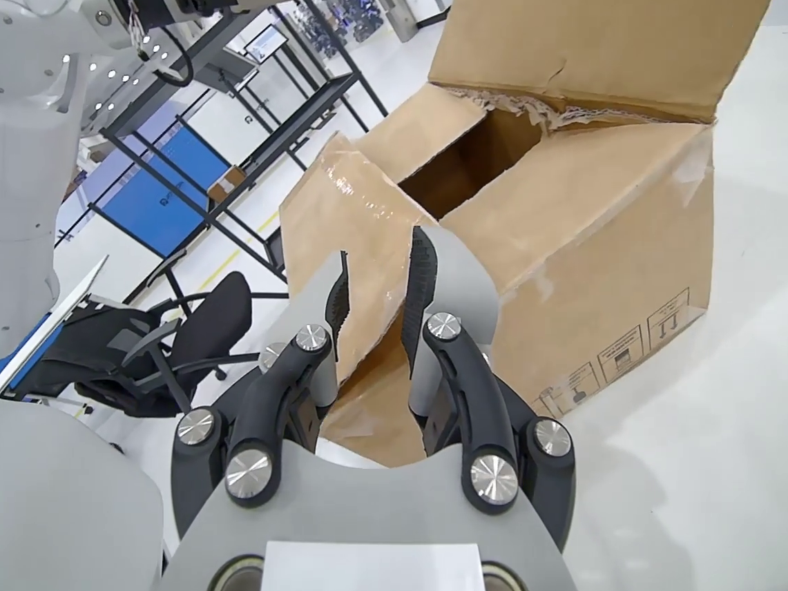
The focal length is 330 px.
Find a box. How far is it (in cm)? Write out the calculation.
Position in the image: (233, 176)
Opposite edges: (211, 199), (241, 170)
Size in the image = √((241 - 211)² + (199 - 170)²) = 42 px
Actual size ≈ 16.2 cm
Depth = focal length × actual size / size in the image = 330 × 16.2 / 42 = 127.3 cm
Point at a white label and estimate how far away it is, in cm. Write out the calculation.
Position in the image: (310, 581)
Opposite edges: (262, 582), (483, 582)
Size in the image = 483 - 262 = 221 px
Actual size ≈ 3.2 cm
Depth = focal length × actual size / size in the image = 330 × 3.2 / 221 = 4.8 cm
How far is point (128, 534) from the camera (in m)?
0.29
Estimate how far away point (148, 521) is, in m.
0.32
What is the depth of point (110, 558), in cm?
25.9
